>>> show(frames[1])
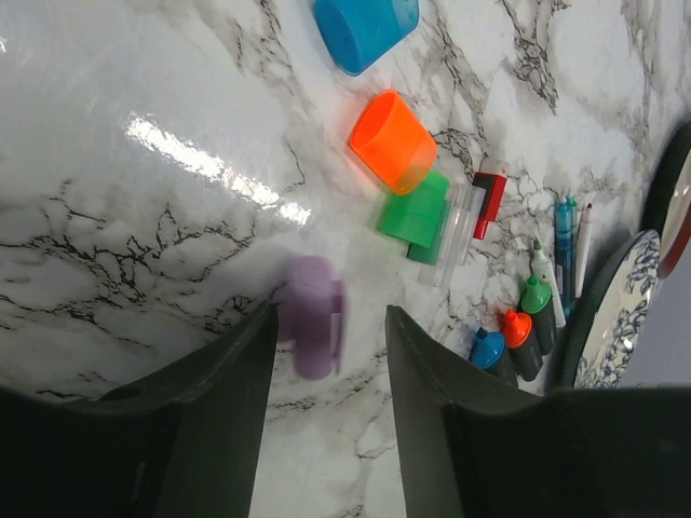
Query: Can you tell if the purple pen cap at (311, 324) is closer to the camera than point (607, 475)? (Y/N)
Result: N.
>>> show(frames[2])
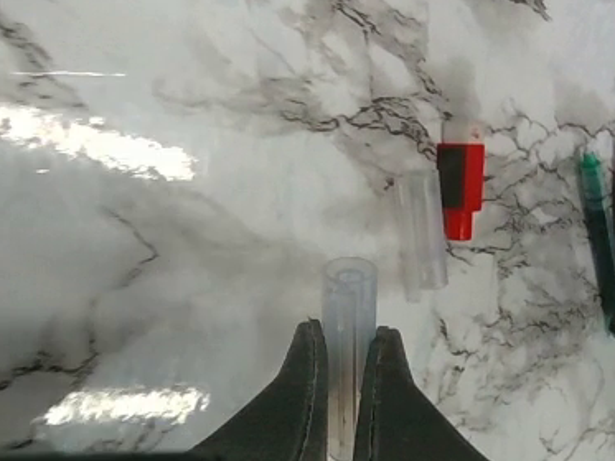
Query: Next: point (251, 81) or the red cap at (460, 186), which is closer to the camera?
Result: point (251, 81)
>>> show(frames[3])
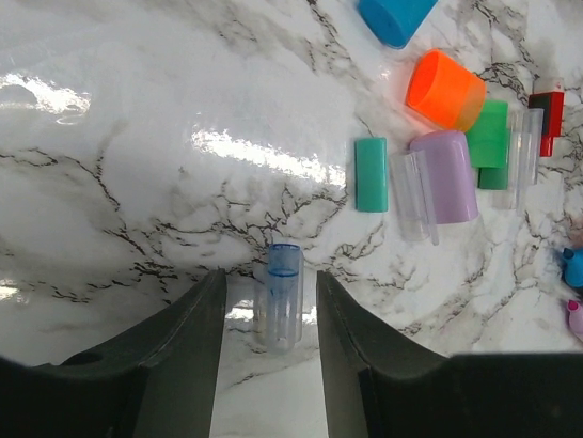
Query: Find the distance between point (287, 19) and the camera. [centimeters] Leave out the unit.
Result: 15.2
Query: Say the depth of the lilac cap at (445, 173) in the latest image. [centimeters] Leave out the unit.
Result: 17.8
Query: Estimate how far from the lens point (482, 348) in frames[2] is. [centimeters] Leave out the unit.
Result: 25.4
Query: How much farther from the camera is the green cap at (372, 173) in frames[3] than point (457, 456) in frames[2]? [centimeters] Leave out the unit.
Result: 9.3
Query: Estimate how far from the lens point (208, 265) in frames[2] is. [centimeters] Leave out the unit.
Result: 16.6
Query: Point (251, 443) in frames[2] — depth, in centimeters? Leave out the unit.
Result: 8.1
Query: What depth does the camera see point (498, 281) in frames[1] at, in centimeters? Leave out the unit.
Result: 26.7
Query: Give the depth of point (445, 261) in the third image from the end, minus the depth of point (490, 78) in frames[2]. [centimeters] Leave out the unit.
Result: -3.3
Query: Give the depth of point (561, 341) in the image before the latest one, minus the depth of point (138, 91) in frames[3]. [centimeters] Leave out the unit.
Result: 16.9
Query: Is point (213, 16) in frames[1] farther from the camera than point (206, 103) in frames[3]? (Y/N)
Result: N.
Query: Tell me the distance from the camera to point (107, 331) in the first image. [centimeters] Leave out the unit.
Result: 11.6
